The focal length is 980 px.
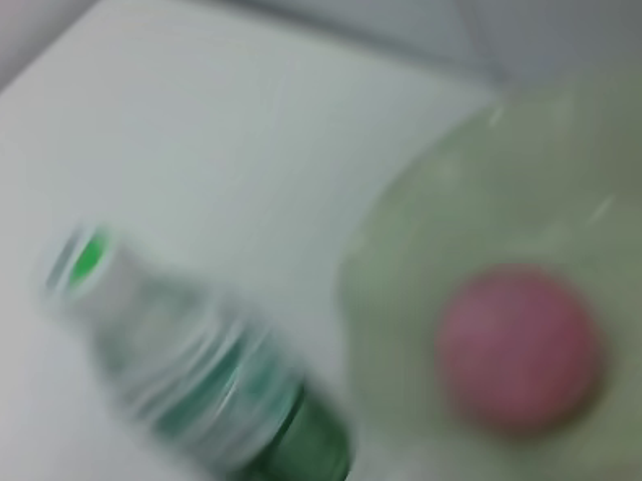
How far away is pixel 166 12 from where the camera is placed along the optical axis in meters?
0.741

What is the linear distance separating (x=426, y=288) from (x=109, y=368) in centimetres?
15.7

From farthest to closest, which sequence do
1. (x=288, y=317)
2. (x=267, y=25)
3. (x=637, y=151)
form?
(x=267, y=25), (x=288, y=317), (x=637, y=151)

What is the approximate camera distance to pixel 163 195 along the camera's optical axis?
601 mm

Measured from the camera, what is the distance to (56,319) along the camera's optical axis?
0.568m

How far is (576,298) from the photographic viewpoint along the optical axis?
1.261 ft

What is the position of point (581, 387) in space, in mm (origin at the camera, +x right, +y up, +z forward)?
(99, -56, 375)

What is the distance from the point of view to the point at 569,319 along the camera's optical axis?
37.1 cm

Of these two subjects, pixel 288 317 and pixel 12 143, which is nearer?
pixel 288 317

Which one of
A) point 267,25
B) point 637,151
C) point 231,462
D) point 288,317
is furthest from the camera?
point 267,25

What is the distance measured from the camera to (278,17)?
679 mm

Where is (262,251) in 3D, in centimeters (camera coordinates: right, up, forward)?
(-3.2, -0.6, 53.3)

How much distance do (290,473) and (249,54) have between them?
36.4cm

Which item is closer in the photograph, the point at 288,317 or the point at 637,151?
the point at 637,151

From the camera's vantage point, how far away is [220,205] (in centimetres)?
57.3

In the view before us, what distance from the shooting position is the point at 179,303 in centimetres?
32.6

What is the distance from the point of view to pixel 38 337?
566 millimetres

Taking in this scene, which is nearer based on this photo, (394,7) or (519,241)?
(519,241)

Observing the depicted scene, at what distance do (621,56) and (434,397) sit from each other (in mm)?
179

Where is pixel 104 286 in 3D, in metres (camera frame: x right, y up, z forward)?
(-0.065, -0.014, 0.298)

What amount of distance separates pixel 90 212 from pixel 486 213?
279 mm

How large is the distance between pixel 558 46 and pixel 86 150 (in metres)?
0.336

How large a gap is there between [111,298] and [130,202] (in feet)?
1.032
